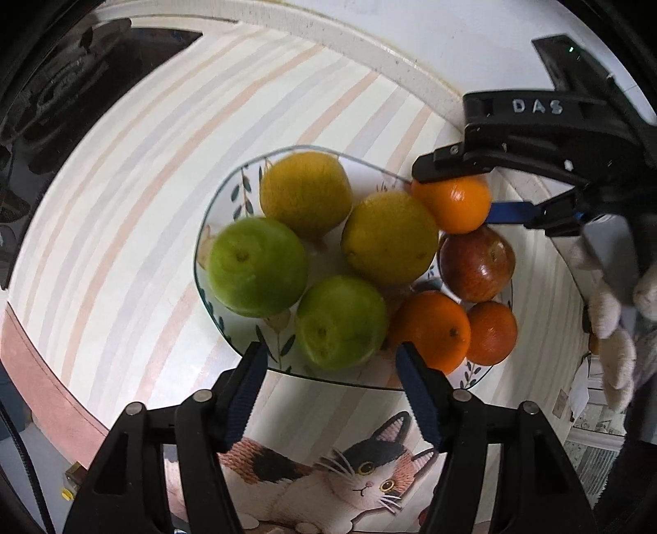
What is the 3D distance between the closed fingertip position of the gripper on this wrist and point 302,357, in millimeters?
35

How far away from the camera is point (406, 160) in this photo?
0.224 m

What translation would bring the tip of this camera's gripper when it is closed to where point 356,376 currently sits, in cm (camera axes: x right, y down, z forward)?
(1.8, 3.0, 2.8)

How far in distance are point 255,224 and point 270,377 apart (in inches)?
4.34

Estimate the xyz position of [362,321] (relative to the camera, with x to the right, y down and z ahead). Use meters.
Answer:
(0.016, 0.022, 0.126)

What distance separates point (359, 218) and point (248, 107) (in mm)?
163

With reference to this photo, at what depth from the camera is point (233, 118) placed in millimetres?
182

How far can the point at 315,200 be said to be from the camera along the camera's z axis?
13.1cm

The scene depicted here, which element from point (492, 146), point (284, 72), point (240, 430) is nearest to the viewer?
point (240, 430)

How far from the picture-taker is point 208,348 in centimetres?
15.8

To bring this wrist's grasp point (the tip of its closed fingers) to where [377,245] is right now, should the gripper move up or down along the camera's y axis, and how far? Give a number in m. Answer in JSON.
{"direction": "up", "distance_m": 0.053}

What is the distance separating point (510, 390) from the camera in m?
0.234

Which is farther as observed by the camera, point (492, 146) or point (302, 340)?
point (302, 340)

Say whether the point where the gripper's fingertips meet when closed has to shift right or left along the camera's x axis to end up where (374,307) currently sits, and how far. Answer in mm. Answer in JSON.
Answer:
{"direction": "right", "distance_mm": 24}

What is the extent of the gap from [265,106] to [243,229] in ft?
0.527

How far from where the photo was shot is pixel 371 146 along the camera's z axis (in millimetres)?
215

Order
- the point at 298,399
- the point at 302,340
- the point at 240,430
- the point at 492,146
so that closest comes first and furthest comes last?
the point at 240,430 → the point at 492,146 → the point at 302,340 → the point at 298,399

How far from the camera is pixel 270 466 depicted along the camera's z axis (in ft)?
0.513

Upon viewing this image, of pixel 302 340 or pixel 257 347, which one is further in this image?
pixel 302 340

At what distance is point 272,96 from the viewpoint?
195 millimetres

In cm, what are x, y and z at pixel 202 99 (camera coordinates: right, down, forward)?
(-12.4, -17.5, 17.5)

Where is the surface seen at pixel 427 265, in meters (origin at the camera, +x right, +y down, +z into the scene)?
(0.061, -0.008, 0.149)

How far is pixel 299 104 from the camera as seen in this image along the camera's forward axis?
0.658 feet

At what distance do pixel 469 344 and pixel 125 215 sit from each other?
0.283 metres

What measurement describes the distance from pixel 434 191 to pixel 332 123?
126mm
